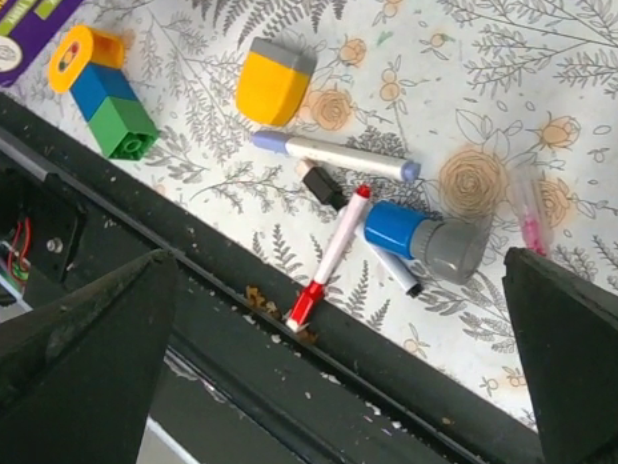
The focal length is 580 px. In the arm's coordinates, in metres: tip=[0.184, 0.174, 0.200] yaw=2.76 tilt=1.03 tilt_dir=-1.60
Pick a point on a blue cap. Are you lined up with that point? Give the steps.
Blue cap: at (393, 222)
Where the gripper would land if it went straight down: (522, 241)
Error right in the image ≈ -0.066 m
Error up in the image ≈ 0.011 m
Image right, in the arm's axes = (cos(yaw), sin(yaw)) = (cos(2.76), sin(2.76)) = (-0.928, 0.372)
Image up, in the arm's axes = (-sin(yaw), cos(yaw)) = (-0.372, -0.928)
Move = error right × image right + error up × image up = -0.066 × (-0.928, 0.372) + 0.011 × (-0.372, -0.928) = (0.057, -0.035) m
New position = tip + move = (0.184, 0.174) + (0.057, -0.035) = (0.241, 0.139) m
Distance to move = √(0.057² + (-0.035)²) = 0.067 m
Lined up (within 0.02 m)? 0.067 ≥ 0.02, so no
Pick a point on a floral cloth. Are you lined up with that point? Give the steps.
Floral cloth: at (617, 26)
Where the gripper would land if it went straight down: (522, 241)
Error right in the image ≈ 0.051 m
Error up in the image ≈ 0.112 m
Image right, in the arm's axes = (cos(yaw), sin(yaw)) = (cos(2.76), sin(2.76)) = (-0.928, 0.372)
Image up, in the arm's axes = (-sin(yaw), cos(yaw)) = (-0.372, -0.928)
Move = error right × image right + error up × image up = 0.051 × (-0.928, 0.372) + 0.112 × (-0.372, -0.928) = (-0.089, -0.085) m
New position = tip + move = (0.184, 0.174) + (-0.089, -0.085) = (0.095, 0.089) m
Distance to move = √((-0.089)² + (-0.085)²) = 0.123 m
Lined up (within 0.02 m)? 0.123 ≥ 0.02, so no
